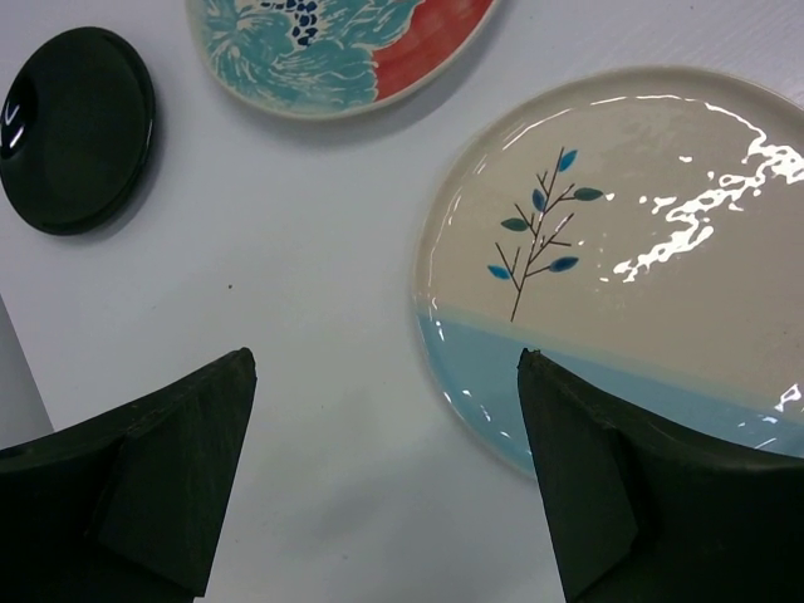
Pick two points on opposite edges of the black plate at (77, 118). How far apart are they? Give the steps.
Physical size ≈ 14.9 cm
Edge pixels: (77, 29), (77, 233)
Apparent size = 233 - 29 = 204 px
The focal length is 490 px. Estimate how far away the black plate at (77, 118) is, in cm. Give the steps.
Distance from the camera = focal length × physical size / apparent size = 490 × 14.9 / 204 = 35.8 cm
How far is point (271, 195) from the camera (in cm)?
31.1
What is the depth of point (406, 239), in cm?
28.0
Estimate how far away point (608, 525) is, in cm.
8.4
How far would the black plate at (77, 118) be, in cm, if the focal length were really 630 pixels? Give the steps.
Distance from the camera = focal length × physical size / apparent size = 630 × 14.9 / 204 = 46.0 cm
